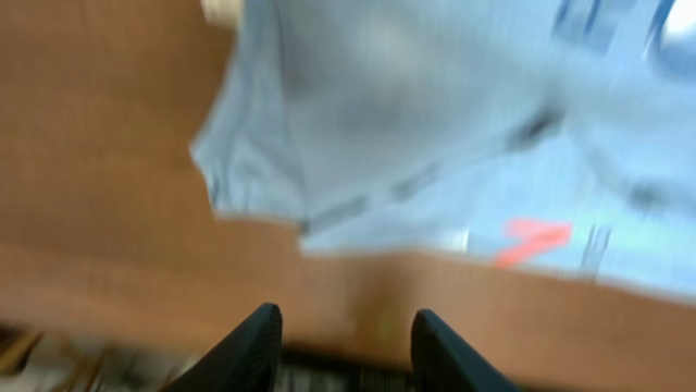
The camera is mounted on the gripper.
Q1. depth from camera for the spot at (614, 322)
I need it in mm.
A1. 294

Q2. Quick one: depth of the spot at (232, 203) in mm?
A2. 259

Q3. Which has the larger distance to the camera, the spot at (365, 350) or the spot at (525, 286)?
A3. spot at (365, 350)

